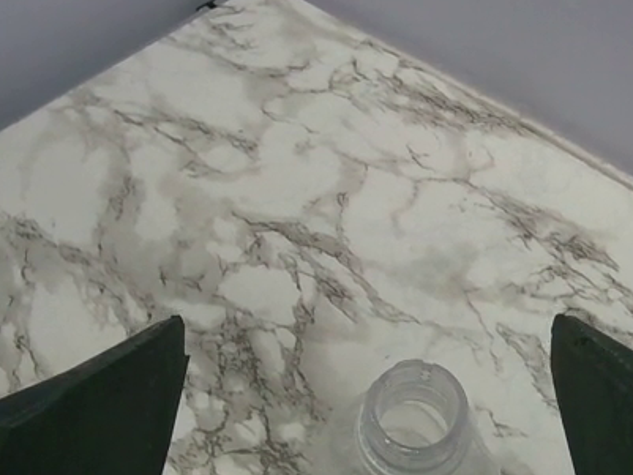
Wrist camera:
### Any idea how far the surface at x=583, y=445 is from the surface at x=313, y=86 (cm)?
45.9 centimetres

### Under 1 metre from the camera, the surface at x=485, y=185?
Yes

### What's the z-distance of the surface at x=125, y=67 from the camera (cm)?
56.6 centimetres

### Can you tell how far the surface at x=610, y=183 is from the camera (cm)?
45.8 centimetres

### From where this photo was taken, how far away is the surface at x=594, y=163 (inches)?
18.7 inches

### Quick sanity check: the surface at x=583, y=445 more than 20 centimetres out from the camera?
No

